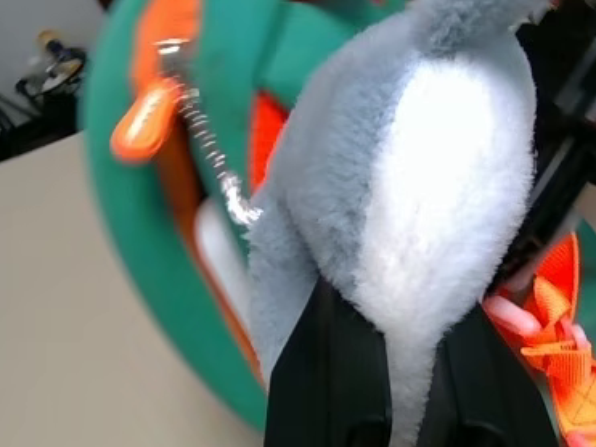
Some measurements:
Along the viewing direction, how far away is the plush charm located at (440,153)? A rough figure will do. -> 4 in.
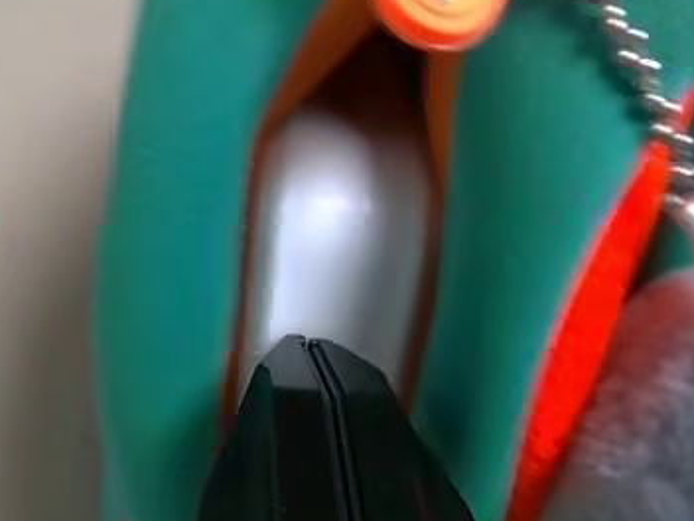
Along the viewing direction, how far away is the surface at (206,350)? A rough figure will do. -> 5 in.
